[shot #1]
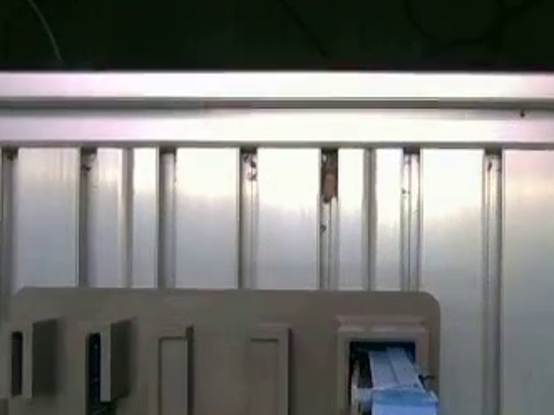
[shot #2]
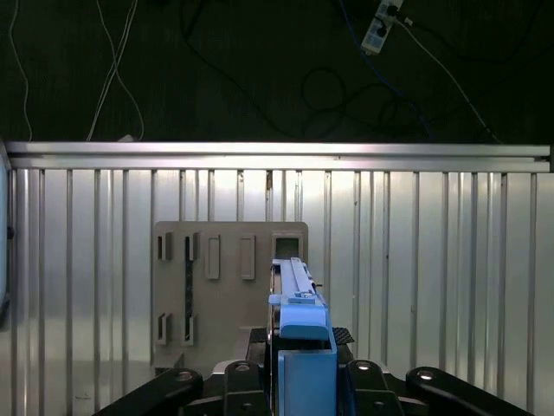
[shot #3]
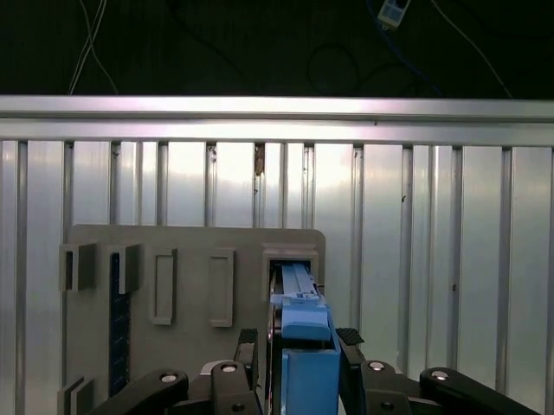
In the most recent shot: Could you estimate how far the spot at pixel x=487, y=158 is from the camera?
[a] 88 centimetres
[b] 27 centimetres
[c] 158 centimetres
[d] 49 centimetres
b
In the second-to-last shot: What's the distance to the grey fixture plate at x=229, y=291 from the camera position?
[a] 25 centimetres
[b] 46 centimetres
b
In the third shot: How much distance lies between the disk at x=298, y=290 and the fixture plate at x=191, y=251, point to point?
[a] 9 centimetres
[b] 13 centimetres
b
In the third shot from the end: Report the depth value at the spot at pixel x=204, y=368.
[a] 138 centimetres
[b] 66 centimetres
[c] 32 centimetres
c
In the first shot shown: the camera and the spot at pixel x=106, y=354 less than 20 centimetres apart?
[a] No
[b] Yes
a
